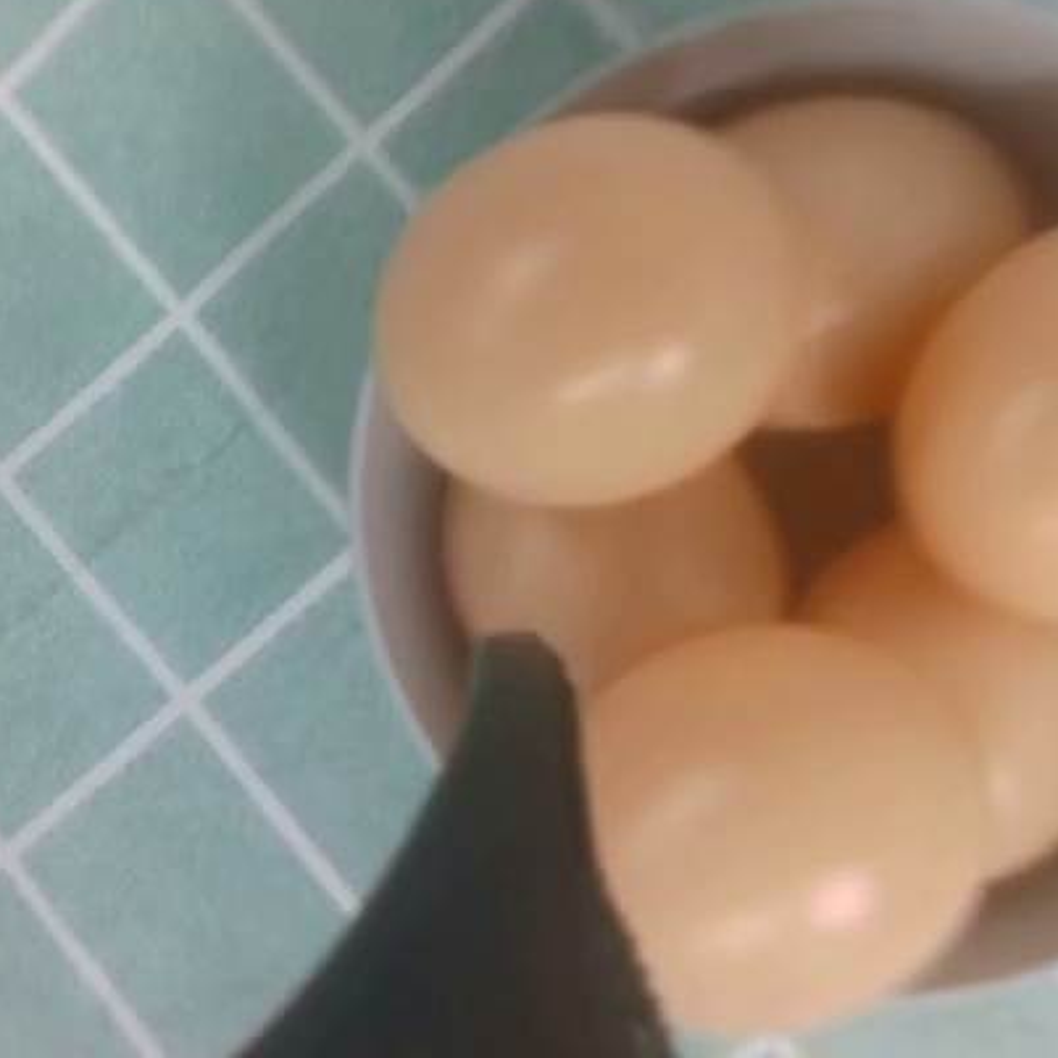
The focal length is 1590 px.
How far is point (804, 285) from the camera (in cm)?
17.4
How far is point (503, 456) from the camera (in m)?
0.18
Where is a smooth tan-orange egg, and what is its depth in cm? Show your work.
Location: (590, 296)
Edges: (377, 310), (801, 310)
Size in the image = 801 - 377 = 424 px
Real size ~ 4.7 cm
Distance = focal length * real size / size in the image = 1590 * 4.7 / 424 = 17.6 cm
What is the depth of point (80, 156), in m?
0.26
